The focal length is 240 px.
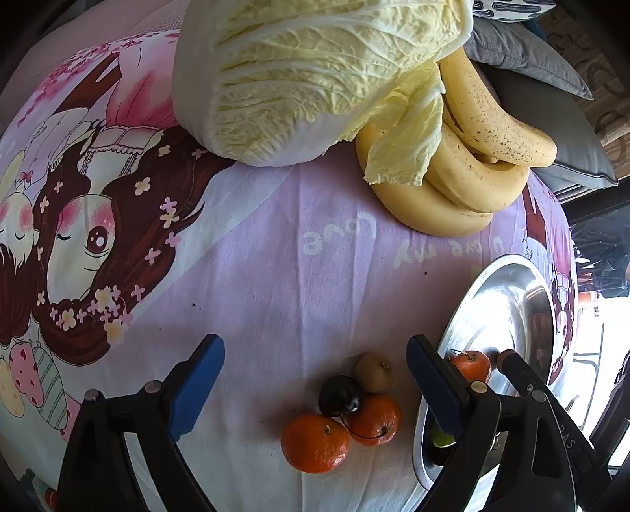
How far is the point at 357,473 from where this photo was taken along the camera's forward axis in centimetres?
13.4

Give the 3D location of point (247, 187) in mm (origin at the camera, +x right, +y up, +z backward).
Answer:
(-43, 53, -144)

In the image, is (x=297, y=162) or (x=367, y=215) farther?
(x=367, y=215)

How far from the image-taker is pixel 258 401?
0.128m

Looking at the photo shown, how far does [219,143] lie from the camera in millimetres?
107

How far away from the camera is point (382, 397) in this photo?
134 mm

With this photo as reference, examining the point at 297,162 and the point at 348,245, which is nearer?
the point at 297,162

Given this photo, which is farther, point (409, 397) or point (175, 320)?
point (409, 397)

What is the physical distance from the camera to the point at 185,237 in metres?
0.130

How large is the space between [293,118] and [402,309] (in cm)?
13.7

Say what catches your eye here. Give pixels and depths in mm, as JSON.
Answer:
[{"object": "dark cherry", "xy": [338, 398], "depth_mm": 125}, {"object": "napa cabbage", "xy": [307, 75], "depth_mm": 56}, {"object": "tangerine", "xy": [470, 365], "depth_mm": 141}, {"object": "brown kiwi", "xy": [373, 372], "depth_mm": 133}, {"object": "steel bowl", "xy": [496, 299], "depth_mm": 186}, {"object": "pink cartoon-print cloth", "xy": [275, 256], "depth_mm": 143}]

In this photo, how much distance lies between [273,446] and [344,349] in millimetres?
81

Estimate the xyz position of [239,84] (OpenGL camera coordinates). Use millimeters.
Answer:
(-26, 65, -63)

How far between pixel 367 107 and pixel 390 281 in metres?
0.114

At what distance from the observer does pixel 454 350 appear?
0.544 ft

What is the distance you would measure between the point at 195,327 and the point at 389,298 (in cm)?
12.6

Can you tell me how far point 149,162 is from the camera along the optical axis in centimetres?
12.8

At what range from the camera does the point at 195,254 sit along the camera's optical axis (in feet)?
0.430
